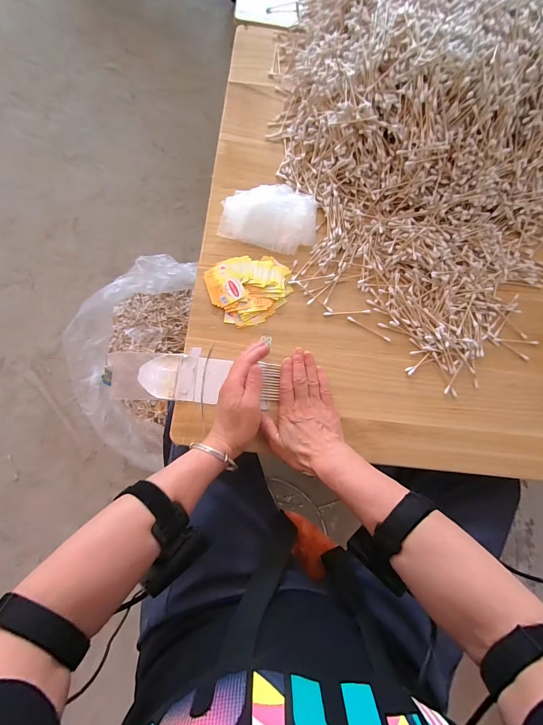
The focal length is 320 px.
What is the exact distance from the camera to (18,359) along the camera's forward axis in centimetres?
104.5

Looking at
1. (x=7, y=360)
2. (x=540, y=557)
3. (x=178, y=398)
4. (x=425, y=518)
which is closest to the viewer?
(x=425, y=518)

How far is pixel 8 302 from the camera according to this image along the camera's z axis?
1093mm

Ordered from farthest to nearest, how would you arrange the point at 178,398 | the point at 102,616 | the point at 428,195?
the point at 428,195 → the point at 178,398 → the point at 102,616

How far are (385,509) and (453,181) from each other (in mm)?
469

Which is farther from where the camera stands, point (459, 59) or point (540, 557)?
point (540, 557)

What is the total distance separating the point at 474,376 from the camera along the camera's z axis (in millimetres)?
462

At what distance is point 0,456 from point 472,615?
1225 millimetres

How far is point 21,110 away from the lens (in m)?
1.215

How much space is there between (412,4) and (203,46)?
105.8cm

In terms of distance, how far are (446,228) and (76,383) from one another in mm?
820

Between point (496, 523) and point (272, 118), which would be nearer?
point (496, 523)

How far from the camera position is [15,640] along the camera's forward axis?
213 millimetres

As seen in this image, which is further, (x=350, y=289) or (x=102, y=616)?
(x=350, y=289)

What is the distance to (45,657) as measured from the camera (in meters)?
0.216

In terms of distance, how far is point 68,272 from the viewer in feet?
3.448

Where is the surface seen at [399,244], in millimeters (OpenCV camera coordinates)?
(193, -178, 488)

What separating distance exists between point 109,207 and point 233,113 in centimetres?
65.8

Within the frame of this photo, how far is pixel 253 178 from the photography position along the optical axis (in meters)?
0.532

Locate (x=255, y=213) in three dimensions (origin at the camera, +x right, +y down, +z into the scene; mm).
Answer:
(-25, -227, 491)

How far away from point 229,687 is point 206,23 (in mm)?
1762

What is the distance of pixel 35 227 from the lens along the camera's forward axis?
43.93 inches

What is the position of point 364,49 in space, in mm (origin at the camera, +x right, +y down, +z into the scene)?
(134, -450, 466)
